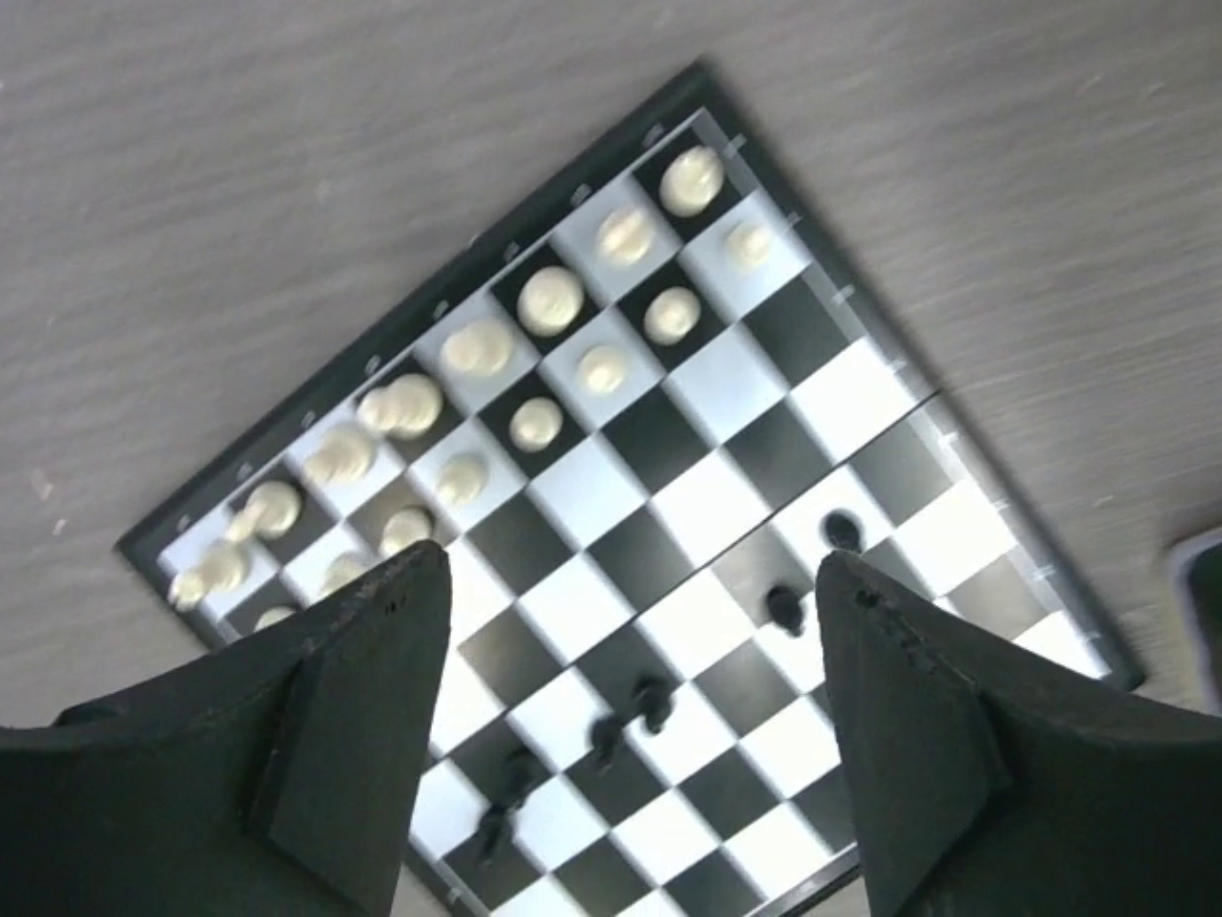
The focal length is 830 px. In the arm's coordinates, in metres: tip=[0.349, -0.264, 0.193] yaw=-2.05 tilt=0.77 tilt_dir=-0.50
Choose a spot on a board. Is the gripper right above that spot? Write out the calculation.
Board: pixel (676, 516)
Spot straight below the gripper: (627, 469)
Offset right in the image ≈ 0.018 m
Offset up in the image ≈ -0.018 m
Image right, in the arm's axes = (cos(yaw), sin(yaw)) = (cos(-2.05), sin(-2.05)) = (-0.461, -0.887)
Image up, in the arm's axes = (-sin(yaw), cos(yaw)) = (0.887, -0.461)
Move = offset right * image right + offset up * image up = 0.018 * (-0.461, -0.887) + (-0.018) * (0.887, -0.461) = (-0.024, -0.008) m
Goal = tip + move = (0.349, -0.264) + (-0.024, -0.008) = (0.325, -0.272) m
Distance to move = sqrt((-0.024)^2 + (-0.008)^2) = 0.025 m
Lined up (within 0.02 m)? 0.025 >= 0.02, so no
